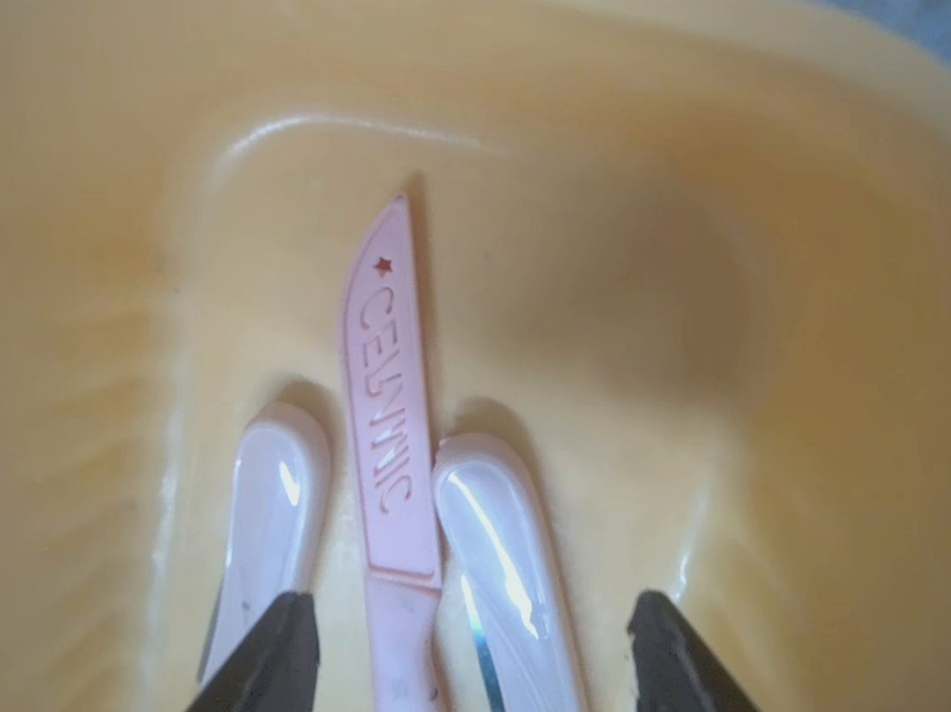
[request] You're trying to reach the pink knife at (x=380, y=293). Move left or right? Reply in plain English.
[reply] The pink knife at (x=380, y=293)? left.
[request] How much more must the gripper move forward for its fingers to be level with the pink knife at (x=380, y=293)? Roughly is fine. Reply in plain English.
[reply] Approximately 2 in.
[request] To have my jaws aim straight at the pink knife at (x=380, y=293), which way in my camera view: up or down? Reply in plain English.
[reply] That's a move up.
